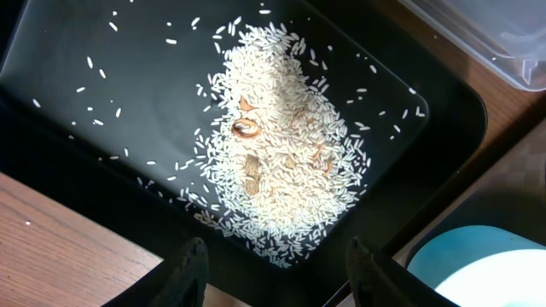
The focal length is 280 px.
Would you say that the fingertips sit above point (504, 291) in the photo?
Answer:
yes
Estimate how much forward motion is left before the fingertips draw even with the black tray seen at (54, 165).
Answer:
about 0.08m
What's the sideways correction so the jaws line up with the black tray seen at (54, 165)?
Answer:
0.14m left
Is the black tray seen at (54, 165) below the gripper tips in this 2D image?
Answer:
no
